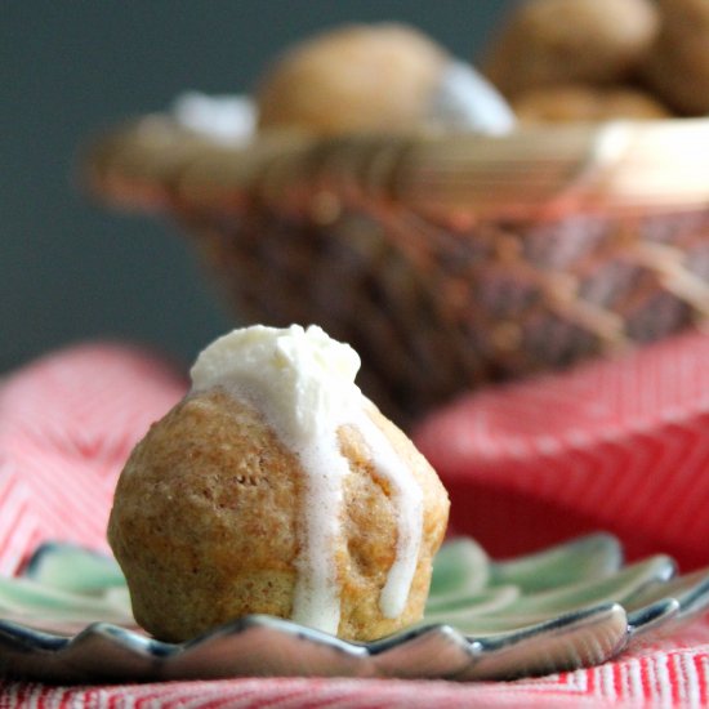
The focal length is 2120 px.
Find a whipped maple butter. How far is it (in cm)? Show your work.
Location: (310, 431)
Endpoints: (261, 325), (387, 616)
Size in the image = √((387 − 261)² + (616 − 325)²) = 317 px
Actual size ≈ 5.1 cm
Distance = focal length × actual size ÷ size in the image = 2120 × 5.1 ÷ 317 = 34.1 cm
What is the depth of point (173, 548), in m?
0.334
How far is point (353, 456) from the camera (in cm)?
33.9
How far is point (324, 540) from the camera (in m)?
0.334
